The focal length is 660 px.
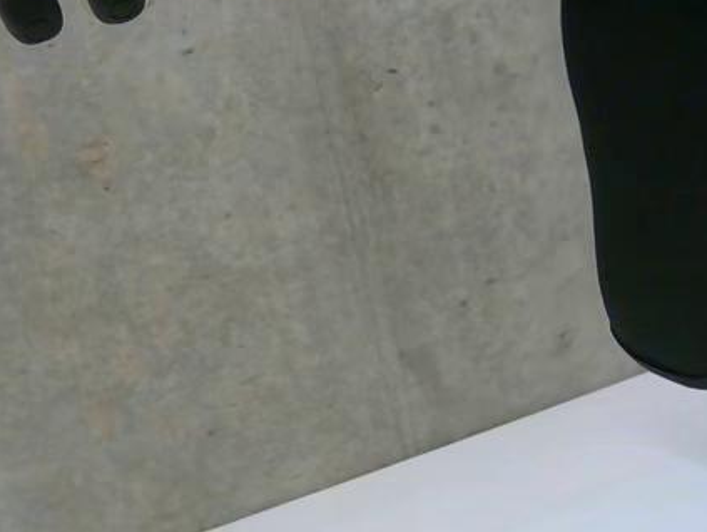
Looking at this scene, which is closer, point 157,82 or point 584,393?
point 157,82

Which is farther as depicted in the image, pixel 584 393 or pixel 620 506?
pixel 584 393

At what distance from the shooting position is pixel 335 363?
2.395 feet

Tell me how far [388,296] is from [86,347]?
32.3 cm

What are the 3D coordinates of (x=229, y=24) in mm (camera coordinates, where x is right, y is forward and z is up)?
(-127, 652, 248)

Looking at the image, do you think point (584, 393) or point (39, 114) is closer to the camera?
point (39, 114)

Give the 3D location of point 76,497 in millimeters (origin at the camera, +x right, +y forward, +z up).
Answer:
(-283, 669, -236)

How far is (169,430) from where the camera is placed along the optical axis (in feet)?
2.254

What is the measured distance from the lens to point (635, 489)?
0.629 meters

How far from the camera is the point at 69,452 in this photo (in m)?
0.661

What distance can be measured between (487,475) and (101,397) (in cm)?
40.1

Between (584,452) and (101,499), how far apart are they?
0.498 m

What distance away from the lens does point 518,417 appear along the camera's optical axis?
80.1cm

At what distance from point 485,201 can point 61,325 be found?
1.562ft

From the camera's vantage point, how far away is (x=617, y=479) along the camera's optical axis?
25.47 inches

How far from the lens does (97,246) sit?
0.644 m

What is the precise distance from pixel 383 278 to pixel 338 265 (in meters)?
0.054

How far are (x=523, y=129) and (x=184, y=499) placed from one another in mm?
554

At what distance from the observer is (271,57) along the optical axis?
0.669m

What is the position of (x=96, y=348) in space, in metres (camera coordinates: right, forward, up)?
(-0.261, 0.656, -0.084)

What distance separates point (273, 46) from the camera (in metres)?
0.668
